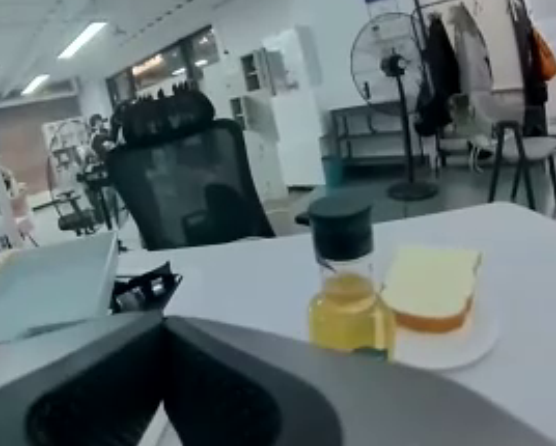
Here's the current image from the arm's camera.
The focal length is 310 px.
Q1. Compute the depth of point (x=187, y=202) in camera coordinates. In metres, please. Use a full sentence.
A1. Point (x=187, y=202) sits 1.04 metres from the camera.

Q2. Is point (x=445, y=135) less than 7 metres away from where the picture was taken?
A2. Yes.

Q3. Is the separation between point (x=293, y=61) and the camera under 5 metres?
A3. Yes.

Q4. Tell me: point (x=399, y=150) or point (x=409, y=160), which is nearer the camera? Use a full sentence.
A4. Of point (x=399, y=150) and point (x=409, y=160), the shallower in depth is point (x=409, y=160).

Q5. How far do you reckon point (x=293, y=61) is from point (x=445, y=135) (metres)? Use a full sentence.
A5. The estimated distance from point (x=445, y=135) to point (x=293, y=61) is 1.75 metres.

